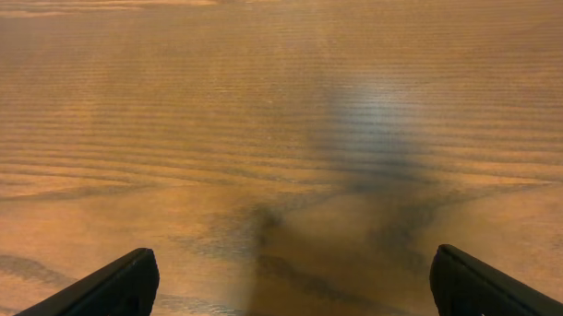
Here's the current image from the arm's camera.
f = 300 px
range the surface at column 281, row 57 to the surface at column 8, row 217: 227mm
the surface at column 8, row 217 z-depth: 209mm
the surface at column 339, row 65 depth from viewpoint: 231mm
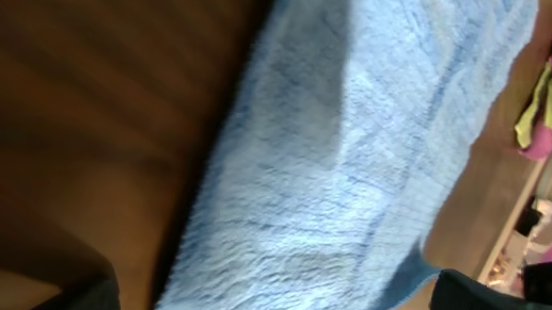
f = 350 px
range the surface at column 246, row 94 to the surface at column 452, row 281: 73mm
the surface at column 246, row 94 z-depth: 104mm
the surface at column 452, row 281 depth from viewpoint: 81mm
